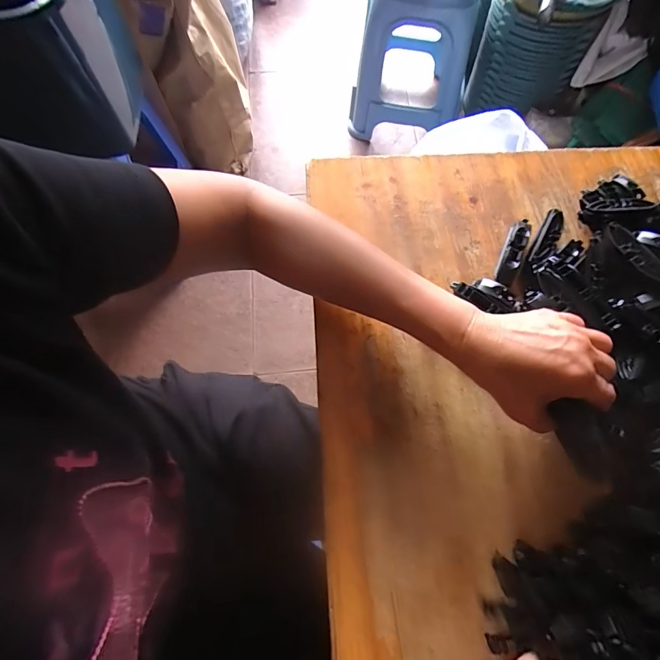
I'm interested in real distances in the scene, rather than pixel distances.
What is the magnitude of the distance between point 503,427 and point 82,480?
0.293 m

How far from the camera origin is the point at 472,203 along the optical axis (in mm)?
396

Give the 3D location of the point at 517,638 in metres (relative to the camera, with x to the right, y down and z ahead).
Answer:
(0.126, 0.205, 0.260)

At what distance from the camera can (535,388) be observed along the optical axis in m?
0.255

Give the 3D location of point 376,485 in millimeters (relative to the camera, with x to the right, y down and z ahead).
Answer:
(37, 119, 303)

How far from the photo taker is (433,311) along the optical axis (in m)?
0.272

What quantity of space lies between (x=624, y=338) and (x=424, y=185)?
23.9 centimetres

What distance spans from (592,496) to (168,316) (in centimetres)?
114.9

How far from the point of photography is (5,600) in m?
0.179

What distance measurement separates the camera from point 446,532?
0.290 m

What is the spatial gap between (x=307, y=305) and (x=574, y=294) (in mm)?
927

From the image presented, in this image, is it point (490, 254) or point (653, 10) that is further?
point (653, 10)

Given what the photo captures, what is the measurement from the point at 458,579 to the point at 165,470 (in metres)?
0.236

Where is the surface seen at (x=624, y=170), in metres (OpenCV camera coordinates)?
(0.333, -0.180, 0.407)

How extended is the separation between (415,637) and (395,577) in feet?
0.120

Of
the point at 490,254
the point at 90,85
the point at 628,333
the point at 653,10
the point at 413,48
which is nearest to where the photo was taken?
the point at 628,333

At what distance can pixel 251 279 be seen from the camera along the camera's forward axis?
122.2 cm

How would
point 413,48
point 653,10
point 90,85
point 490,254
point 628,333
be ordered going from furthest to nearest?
point 413,48 > point 653,10 > point 90,85 > point 490,254 > point 628,333

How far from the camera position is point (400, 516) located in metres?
0.295

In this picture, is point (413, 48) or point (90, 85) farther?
point (413, 48)

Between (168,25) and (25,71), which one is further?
(168,25)

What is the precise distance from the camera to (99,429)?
24.4 centimetres

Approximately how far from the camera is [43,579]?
7.70 inches
